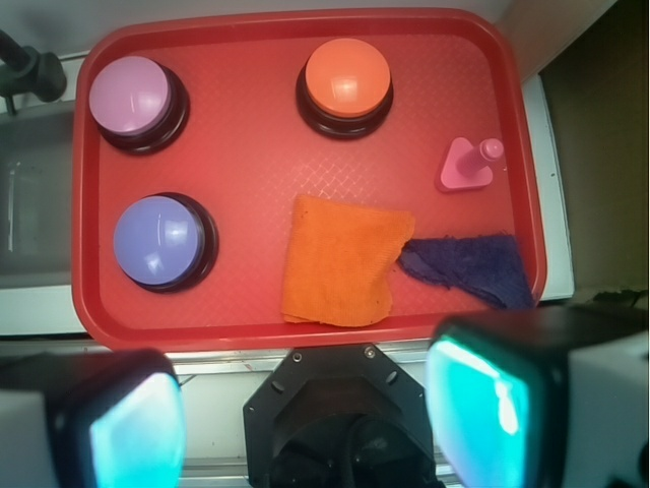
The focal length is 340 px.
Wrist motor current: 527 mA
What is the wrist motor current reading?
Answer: 527 mA
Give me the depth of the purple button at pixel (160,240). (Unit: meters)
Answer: Approximately 0.25 metres.
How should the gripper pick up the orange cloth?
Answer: Pinch a fold or edge of the fabric and lift it slowly.
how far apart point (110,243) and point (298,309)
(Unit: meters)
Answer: Approximately 0.18 metres.
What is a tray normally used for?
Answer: Carrying or holding things
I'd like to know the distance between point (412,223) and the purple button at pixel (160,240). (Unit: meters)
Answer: Approximately 0.21 metres.
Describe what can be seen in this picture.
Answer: A gripper is over a red tray that holds three round domed buttons, two cloths and a small pink piece with a peg.
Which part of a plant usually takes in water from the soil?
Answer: The roots
